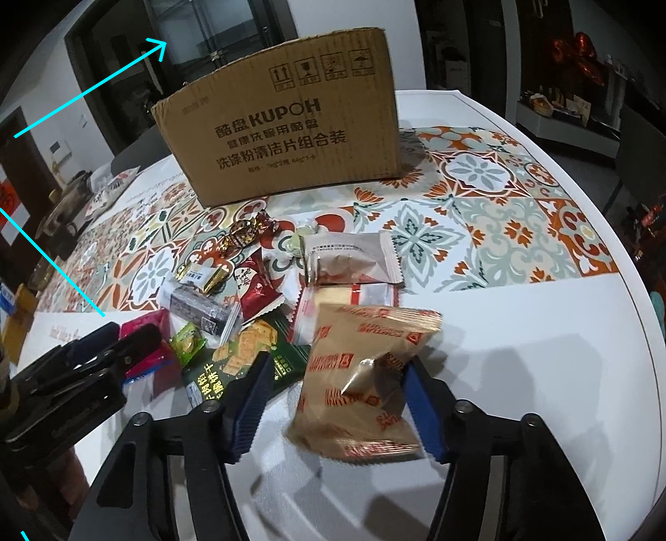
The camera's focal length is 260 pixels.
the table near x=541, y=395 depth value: 101 mm
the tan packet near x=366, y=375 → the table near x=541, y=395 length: 108 mm
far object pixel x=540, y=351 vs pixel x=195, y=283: pixel x=195, y=283
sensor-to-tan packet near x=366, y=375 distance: 96 mm
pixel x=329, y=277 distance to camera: 157 mm
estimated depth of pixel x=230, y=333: 161 mm
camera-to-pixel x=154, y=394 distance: 150 mm
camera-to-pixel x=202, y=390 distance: 132 mm
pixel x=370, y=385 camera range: 97 mm
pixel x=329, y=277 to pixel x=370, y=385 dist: 77 mm
